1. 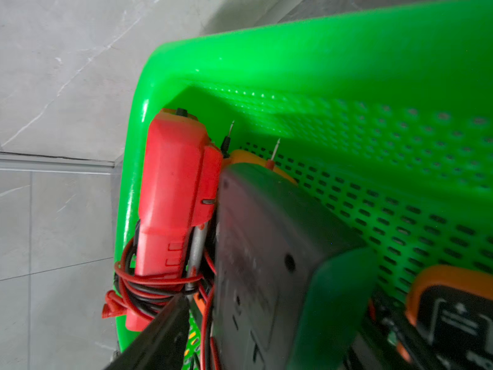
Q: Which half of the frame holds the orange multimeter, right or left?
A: Right.
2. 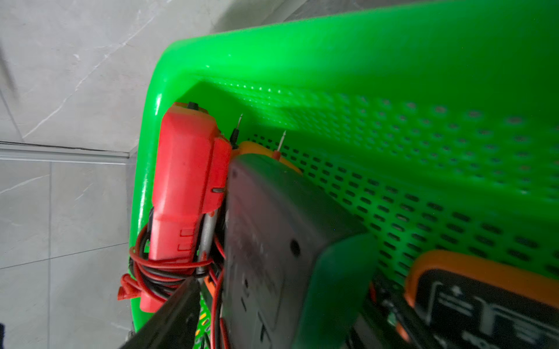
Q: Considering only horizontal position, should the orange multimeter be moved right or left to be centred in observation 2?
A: Left.
